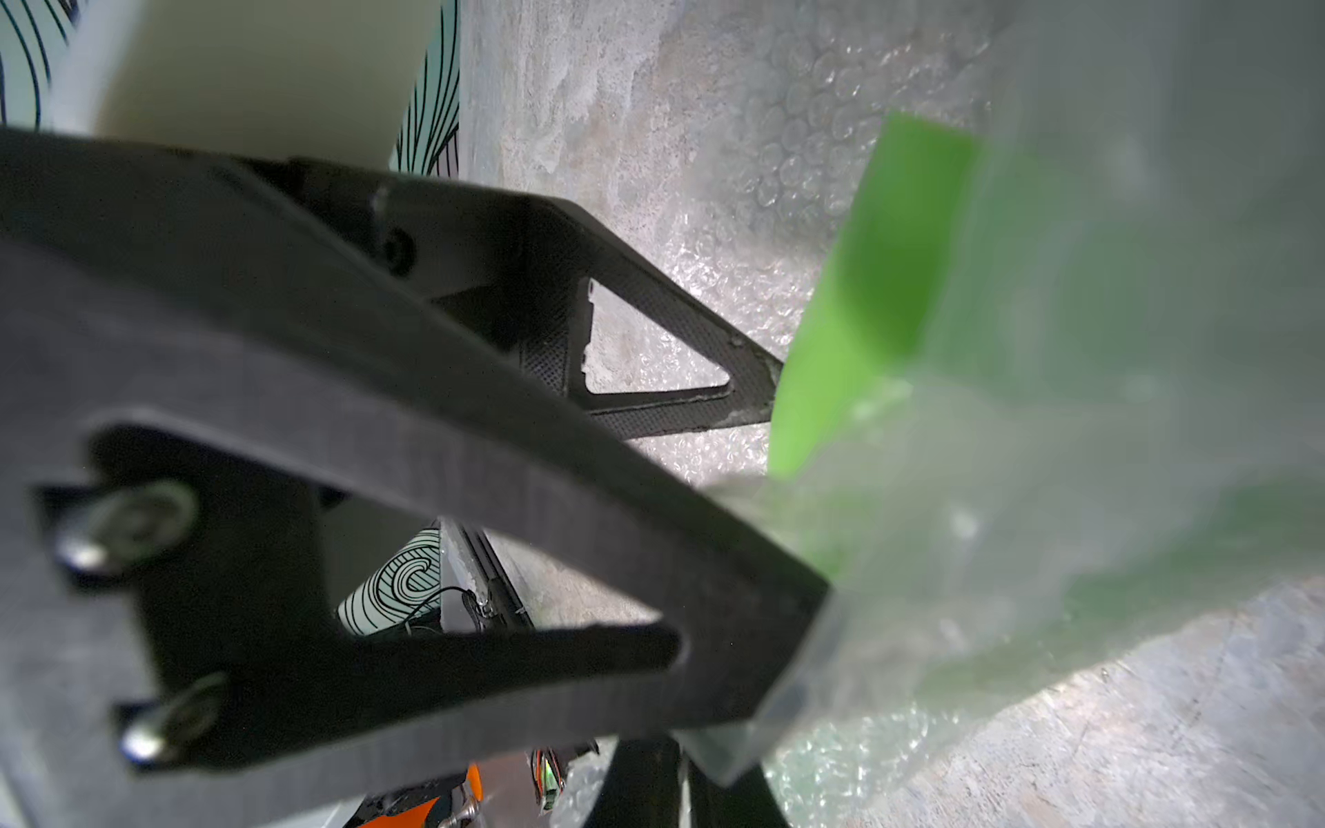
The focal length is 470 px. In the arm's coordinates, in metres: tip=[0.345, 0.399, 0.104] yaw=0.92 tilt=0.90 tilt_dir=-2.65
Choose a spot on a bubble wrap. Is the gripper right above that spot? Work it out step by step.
Bubble wrap: pixel (723, 746)
Where the gripper would land: (890, 544)
Gap right in the picture ≈ 0.025 m (as if seen from straight overhead; perspective puts the point's pixel left of the landing spot)
Gap up in the picture ≈ 0.010 m (as if seen from straight overhead; perspective puts the point's pixel below the landing spot)
Picture right, in the arm's axes = (cos(yaw), sin(yaw)) = (cos(0.92), sin(0.92)) = (0.606, 0.796)
Picture up, in the arm's axes = (-sin(yaw), cos(yaw)) = (-0.796, 0.606)
Move = gap right × picture right + gap up × picture up = 0.025 × (0.606, 0.796) + 0.010 × (-0.796, 0.606) = (0.007, 0.026) m
New position = tip + move = (0.345, 0.399) + (0.007, 0.026) = (0.352, 0.425) m
Length of the move = √(0.007² + 0.026²) = 0.027 m
Lined up (within 0.02 m)? 0.027 ≥ 0.02, so no
